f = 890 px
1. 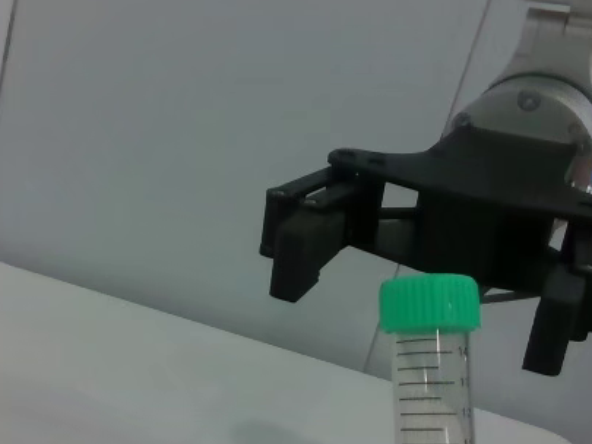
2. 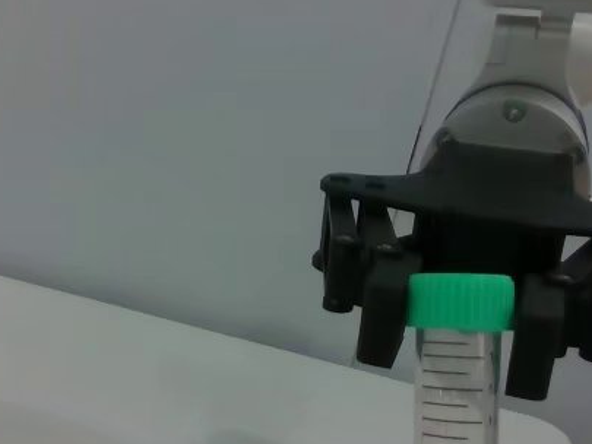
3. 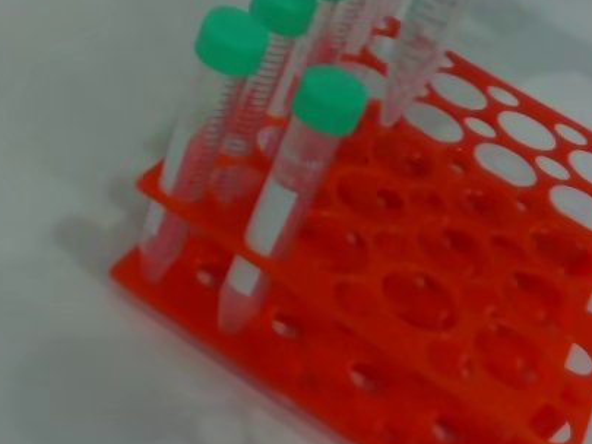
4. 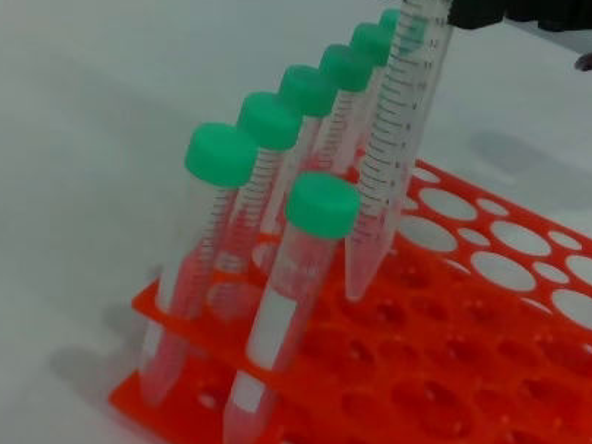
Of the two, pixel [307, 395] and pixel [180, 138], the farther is pixel [180, 138].
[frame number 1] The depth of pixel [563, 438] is 771 millimetres.
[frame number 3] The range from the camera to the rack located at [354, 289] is 303 millimetres.
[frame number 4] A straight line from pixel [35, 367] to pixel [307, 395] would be 110 millimetres long.
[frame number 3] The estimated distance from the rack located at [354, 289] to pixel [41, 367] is 109 millimetres.
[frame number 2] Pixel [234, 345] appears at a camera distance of 776 millimetres.
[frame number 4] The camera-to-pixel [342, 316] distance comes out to 336 millimetres.
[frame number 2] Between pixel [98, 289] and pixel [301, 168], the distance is 219 millimetres.
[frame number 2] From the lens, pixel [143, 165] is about 789 millimetres away.
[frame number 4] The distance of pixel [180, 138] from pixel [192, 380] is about 207 millimetres.
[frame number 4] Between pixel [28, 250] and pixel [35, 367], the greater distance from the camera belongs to pixel [28, 250].
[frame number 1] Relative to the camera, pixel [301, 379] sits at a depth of 723 millimetres.
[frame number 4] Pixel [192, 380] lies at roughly 329 millimetres from the camera.
